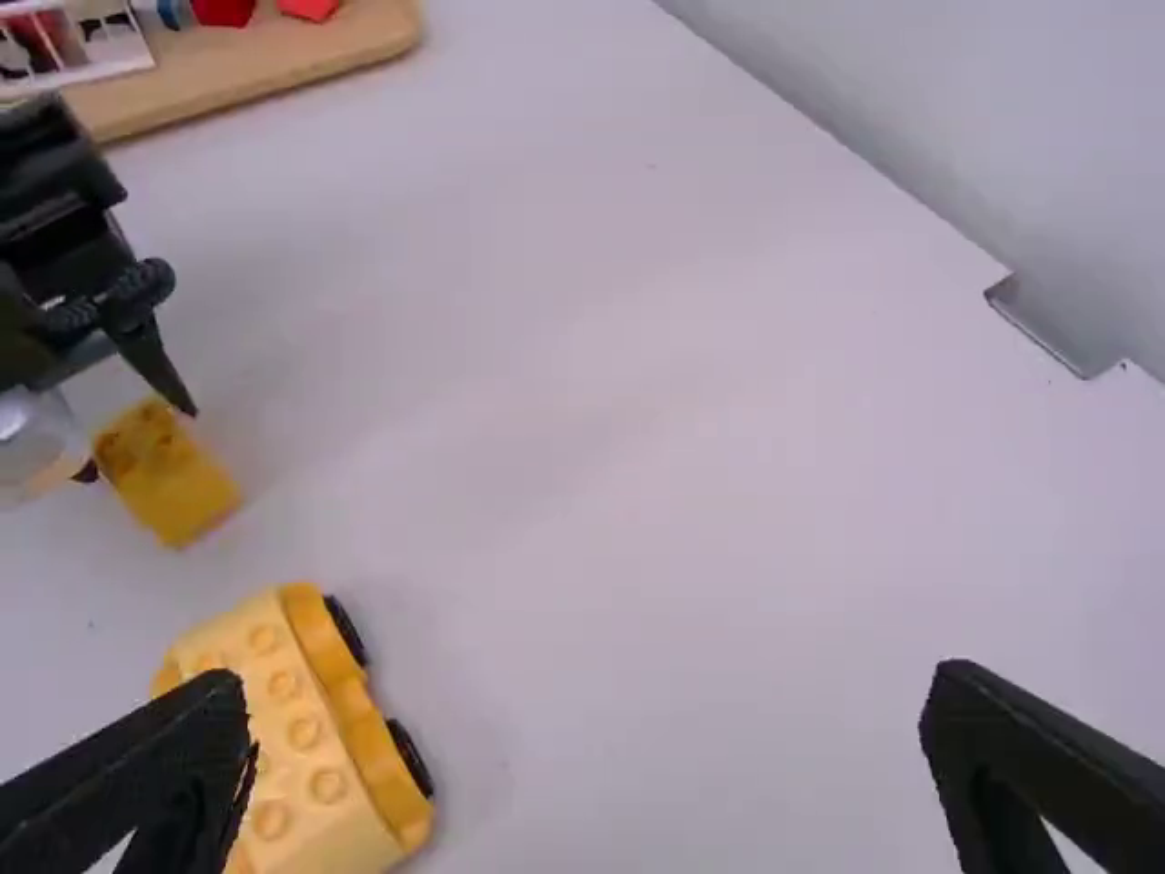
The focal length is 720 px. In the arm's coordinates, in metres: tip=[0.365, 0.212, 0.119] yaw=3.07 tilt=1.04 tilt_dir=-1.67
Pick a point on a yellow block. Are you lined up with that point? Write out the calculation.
Yellow block: at (175, 490)
Going straight down, the gripper lands at: (567, 830)
Gap right in the image ≈ -0.145 m
Gap up in the image ≈ 0.107 m
Image right, in the arm's axes = (cos(yaw), sin(yaw)) = (cos(3.07), sin(3.07)) = (-0.997, 0.072)
Image up, in the arm's axes = (-sin(yaw), cos(yaw)) = (-0.072, -0.997)
Move = gap right * image right + gap up * image up = -0.145 * (-0.997, 0.072) + 0.107 * (-0.072, -0.997) = (0.137, -0.117) m
New position = tip + move = (0.365, 0.212) + (0.137, -0.117) = (0.502, 0.095) m
Length of the move = sqrt(0.137^2 + (-0.117)^2) = 0.180 m
Lined up (within 0.02 m)? 0.180 >= 0.02, so no
